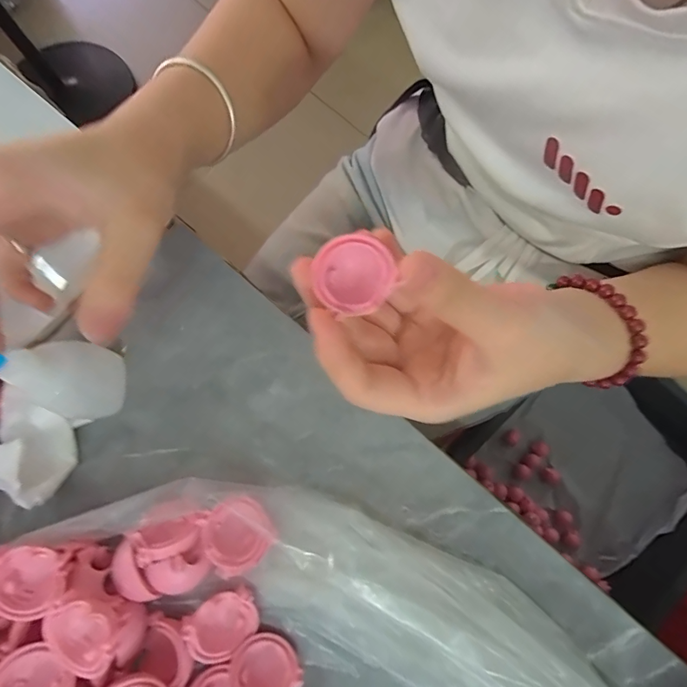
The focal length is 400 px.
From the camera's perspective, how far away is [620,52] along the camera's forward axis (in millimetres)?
179

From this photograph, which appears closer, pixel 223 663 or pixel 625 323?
pixel 223 663

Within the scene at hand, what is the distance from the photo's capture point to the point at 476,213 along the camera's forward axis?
328 millimetres

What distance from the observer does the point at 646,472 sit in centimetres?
78.9

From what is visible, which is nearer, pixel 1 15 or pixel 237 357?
pixel 237 357

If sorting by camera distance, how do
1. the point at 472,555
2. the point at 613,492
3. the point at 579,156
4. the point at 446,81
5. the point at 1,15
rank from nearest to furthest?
1. the point at 472,555
2. the point at 579,156
3. the point at 446,81
4. the point at 613,492
5. the point at 1,15

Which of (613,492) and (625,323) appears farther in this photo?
(613,492)

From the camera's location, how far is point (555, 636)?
0.19 m

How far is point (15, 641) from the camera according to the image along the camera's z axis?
0.17 m

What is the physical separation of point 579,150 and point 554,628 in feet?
0.80

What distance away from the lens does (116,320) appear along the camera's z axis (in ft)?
0.58

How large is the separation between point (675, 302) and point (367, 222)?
253 mm

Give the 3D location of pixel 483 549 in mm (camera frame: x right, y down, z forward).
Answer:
(70, 102, 201)

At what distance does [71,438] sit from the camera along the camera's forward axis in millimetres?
212

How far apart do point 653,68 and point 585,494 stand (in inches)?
32.09

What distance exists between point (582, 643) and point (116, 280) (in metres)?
0.27

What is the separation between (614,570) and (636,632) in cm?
73.5

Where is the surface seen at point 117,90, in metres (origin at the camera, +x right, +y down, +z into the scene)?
(-0.712, -0.795, 1.273)

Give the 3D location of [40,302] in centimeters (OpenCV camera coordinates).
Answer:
(-15.5, -2.1, 20.6)

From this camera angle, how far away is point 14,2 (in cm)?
125.9

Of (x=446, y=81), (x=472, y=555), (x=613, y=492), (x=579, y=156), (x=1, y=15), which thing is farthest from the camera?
(x=1, y=15)

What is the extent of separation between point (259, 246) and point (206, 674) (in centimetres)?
37.3

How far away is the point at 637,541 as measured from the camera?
2.513 ft
